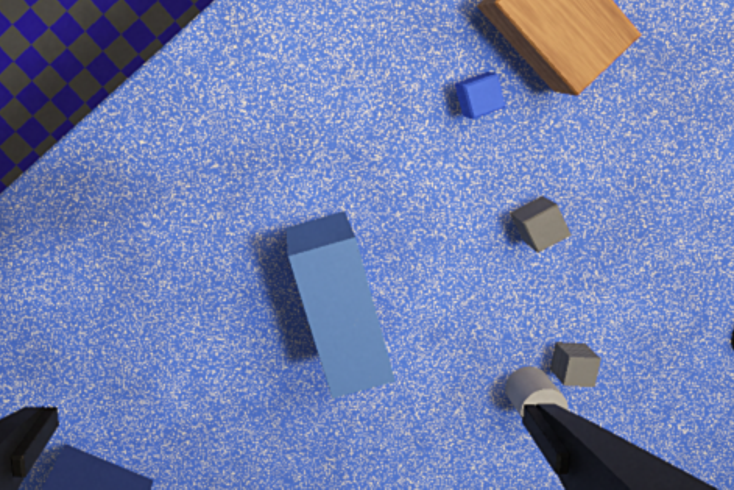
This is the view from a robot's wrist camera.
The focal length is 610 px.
the block @ [480, 95] depth (from camera): 37 centimeters
depth of the cube @ [575, 364]: 41 centimeters
forward reach from the jaw tips to the block @ [558, 17]: 26 centimeters
left/right shift for the block @ [338, 305]: 3 centimeters to the right
